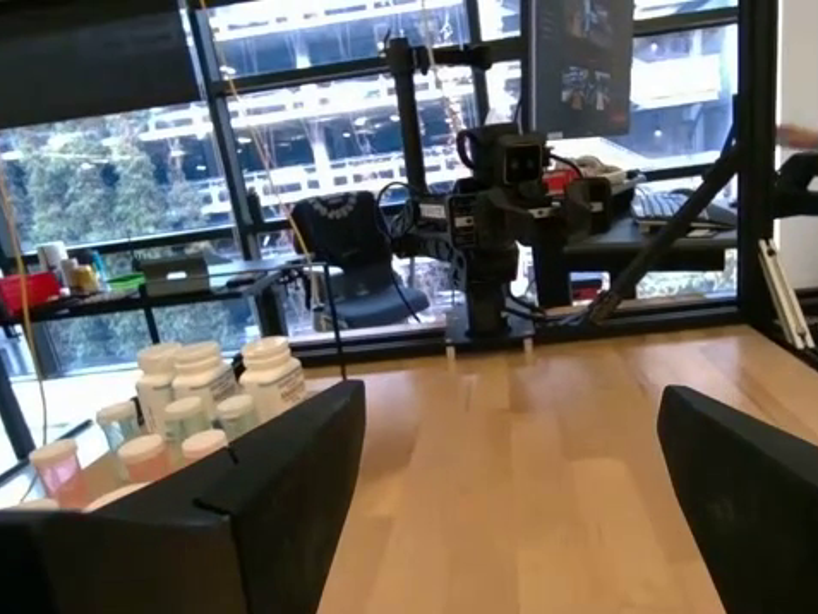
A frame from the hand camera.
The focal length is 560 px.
Q1. Looking at this frame, should the TCP go left to align with the smooth white cap at (50, 455)?
A1. Yep

Q2. Looking at this frame, should the TCP go left to align with the white bottle at (275, 385)?
A2. Yep

Q3. How much approach distance remains between the fingertips and the smooth white cap at (50, 455) in inches?
A3. About 8.9 in

Q4. Is the smooth white cap at (50, 455) higher or lower than the gripper's aim point in the wrist camera, and by what distance in inches?
A4. 6.5 in down

Q5. Is the gripper going to be short of the white bottle at (275, 385) even after moving 9.1 in in the direction it points?
A5. Yep

